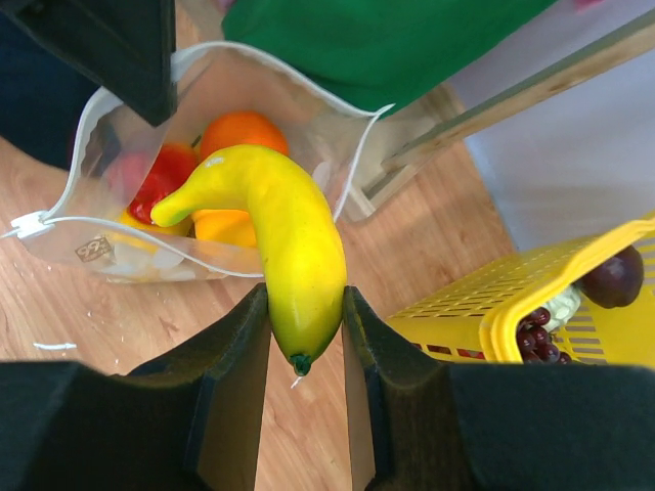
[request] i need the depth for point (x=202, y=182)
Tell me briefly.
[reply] Depth: 0.213 metres.
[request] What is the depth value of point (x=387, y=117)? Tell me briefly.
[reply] 0.557 metres.
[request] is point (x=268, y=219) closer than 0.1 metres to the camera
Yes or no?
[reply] No.
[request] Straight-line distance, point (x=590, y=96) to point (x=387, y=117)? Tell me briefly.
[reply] Just about 0.247 metres.
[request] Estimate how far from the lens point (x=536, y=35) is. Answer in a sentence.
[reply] That's 0.486 metres.
